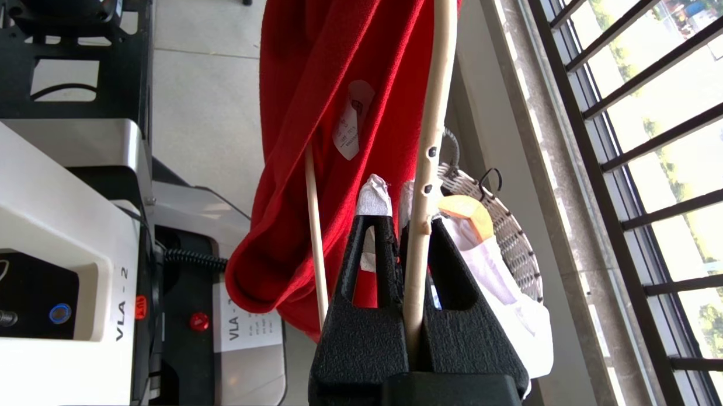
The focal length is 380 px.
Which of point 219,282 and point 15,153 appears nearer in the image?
point 15,153

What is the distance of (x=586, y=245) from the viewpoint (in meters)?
0.784

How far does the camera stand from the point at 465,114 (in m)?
1.130

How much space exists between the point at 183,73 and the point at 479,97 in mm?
793

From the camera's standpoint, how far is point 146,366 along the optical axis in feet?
1.165

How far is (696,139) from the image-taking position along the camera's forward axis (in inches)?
26.09

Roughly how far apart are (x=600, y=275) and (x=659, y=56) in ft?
1.446

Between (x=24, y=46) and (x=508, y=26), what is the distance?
980 millimetres

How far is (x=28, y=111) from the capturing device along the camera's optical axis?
1.201 feet

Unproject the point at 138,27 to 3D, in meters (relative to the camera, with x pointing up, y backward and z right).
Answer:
(0.198, -0.426, -0.251)

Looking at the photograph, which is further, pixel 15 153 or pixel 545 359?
pixel 545 359

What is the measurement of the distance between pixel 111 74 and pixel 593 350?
877 millimetres

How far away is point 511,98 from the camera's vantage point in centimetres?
92.8

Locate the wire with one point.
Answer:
[421,228]

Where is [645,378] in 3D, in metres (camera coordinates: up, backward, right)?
(-0.334, -0.706, 0.538)

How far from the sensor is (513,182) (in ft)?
3.043

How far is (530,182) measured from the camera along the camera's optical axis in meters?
0.868

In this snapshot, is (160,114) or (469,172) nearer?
(160,114)
